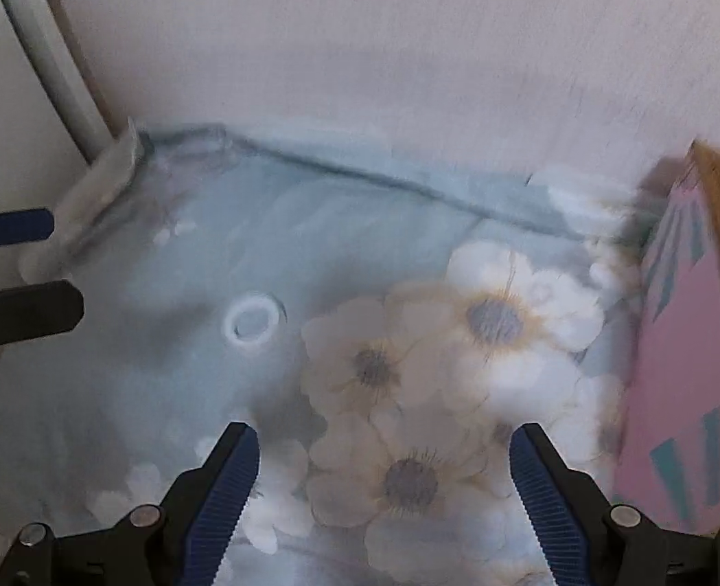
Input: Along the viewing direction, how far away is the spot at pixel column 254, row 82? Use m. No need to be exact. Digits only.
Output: 0.28
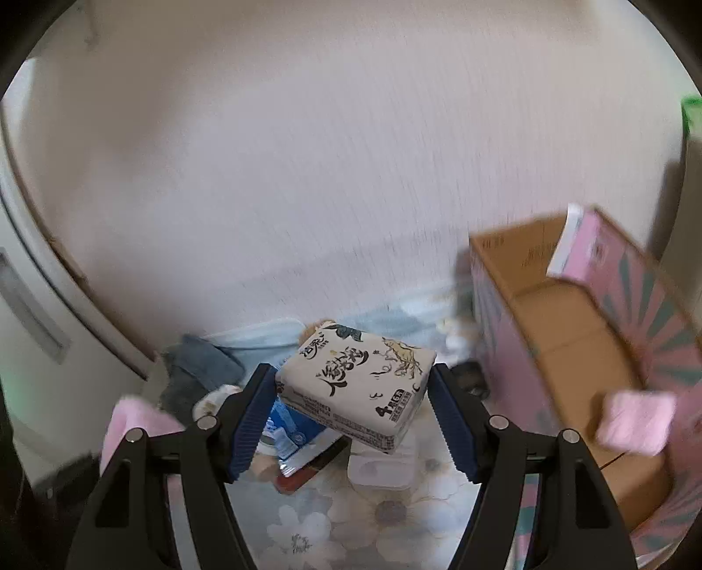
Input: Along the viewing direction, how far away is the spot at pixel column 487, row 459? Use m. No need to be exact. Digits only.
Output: 0.06
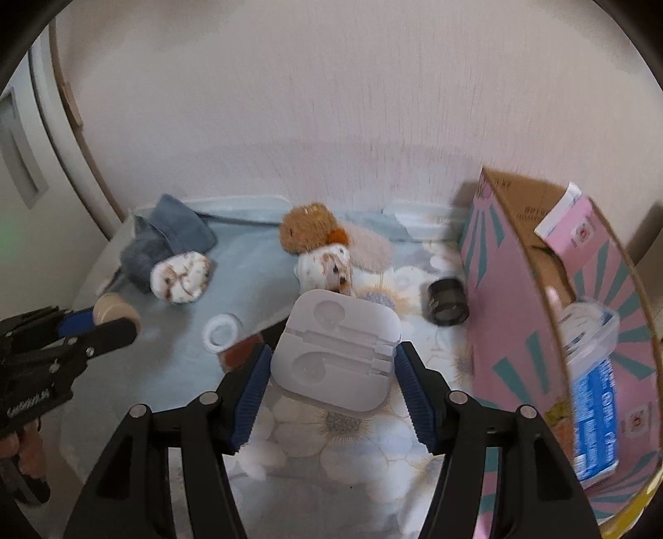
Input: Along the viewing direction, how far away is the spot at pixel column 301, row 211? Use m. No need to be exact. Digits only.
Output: 0.24
